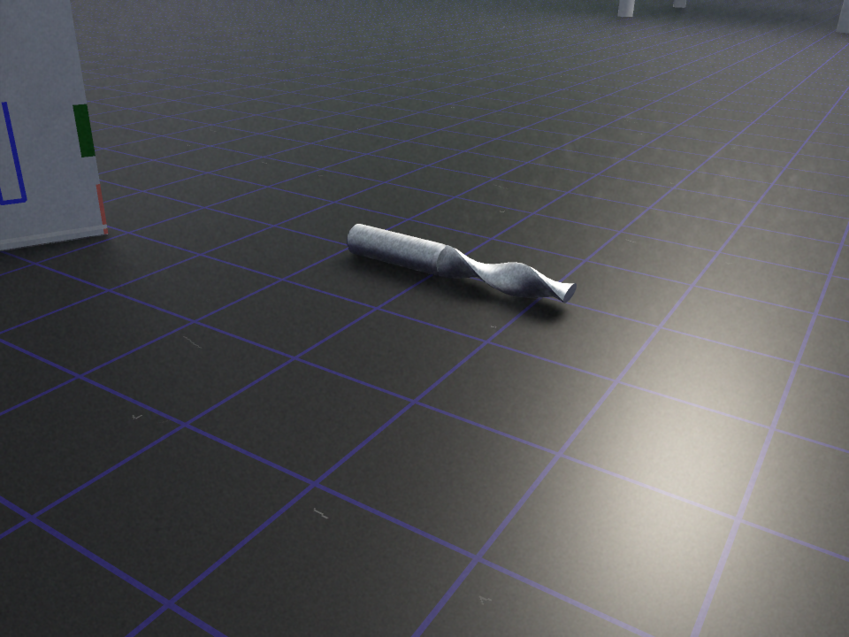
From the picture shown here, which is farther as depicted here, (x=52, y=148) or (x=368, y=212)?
(x=368, y=212)

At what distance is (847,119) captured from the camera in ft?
1.902

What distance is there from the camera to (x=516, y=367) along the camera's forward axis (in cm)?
22.3

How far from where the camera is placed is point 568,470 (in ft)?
0.589

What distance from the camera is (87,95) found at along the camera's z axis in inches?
22.94

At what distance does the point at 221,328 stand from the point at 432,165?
21.6 cm

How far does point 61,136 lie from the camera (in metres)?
0.288

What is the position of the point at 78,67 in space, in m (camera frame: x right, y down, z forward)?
(-0.129, -0.093, 0.282)

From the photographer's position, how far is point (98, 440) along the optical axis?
0.607 ft

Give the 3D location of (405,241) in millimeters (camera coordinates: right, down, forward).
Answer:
(-7, -29, 283)

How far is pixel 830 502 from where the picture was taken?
0.172 meters

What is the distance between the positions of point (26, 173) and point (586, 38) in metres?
0.928

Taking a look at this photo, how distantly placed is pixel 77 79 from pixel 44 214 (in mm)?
53

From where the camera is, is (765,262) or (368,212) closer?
(765,262)

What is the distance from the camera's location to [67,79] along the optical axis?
0.281 metres

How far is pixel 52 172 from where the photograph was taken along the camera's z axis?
0.954ft

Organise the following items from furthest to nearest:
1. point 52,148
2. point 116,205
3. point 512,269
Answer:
point 116,205, point 52,148, point 512,269

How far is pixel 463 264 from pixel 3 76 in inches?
6.97

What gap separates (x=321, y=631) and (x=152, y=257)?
0.195m

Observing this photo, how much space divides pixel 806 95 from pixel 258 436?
664 millimetres

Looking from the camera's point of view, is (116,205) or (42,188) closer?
(42,188)

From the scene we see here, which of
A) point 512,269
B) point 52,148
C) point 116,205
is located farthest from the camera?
point 116,205

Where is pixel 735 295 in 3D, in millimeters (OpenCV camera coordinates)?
(112, -8, 274)
